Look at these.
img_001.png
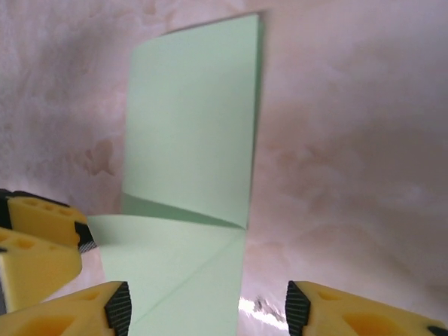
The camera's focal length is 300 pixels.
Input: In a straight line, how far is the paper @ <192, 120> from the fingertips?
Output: 0.100 meters
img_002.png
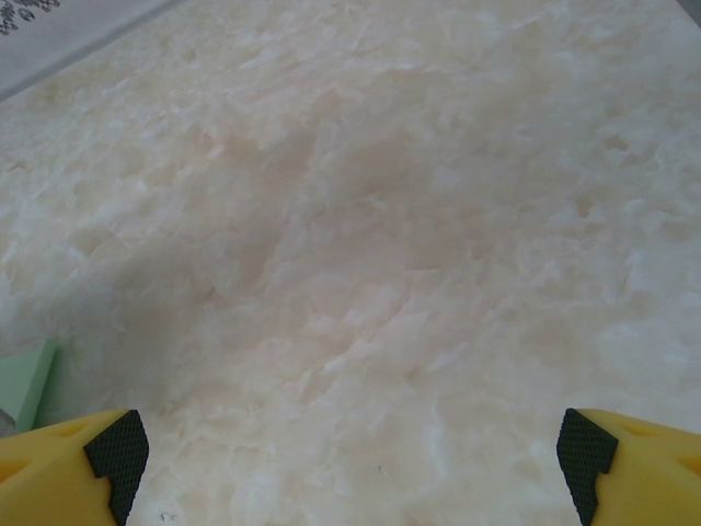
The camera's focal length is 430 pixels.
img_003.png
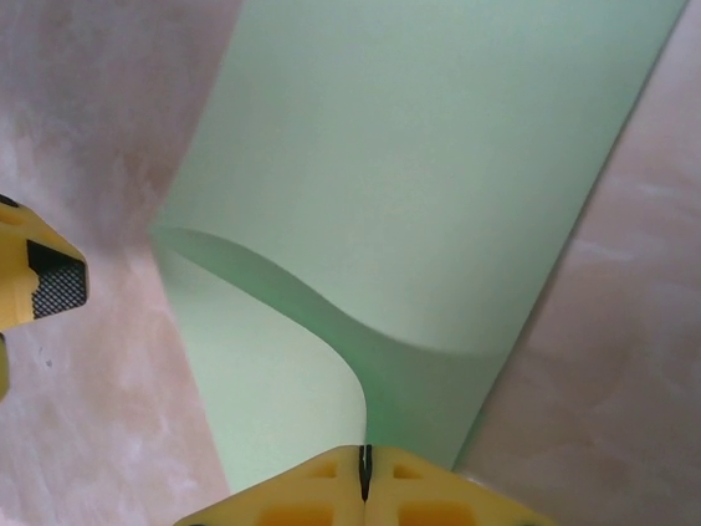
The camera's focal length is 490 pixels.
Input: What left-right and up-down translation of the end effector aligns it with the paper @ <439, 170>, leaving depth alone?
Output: right 0.016 meters / up 0.049 meters
